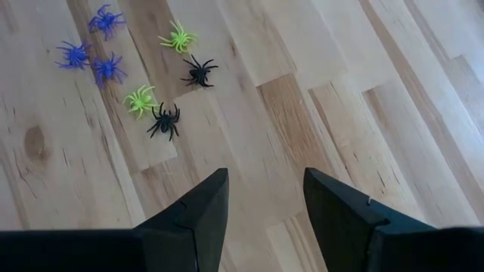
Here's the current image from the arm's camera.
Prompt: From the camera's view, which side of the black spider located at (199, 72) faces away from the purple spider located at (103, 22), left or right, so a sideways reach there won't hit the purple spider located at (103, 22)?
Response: right

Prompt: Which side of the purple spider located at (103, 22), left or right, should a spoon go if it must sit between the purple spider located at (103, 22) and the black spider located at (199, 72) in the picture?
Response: right

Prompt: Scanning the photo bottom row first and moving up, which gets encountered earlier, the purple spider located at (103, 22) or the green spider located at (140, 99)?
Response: the green spider

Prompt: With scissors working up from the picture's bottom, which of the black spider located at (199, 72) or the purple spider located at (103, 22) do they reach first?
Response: the black spider

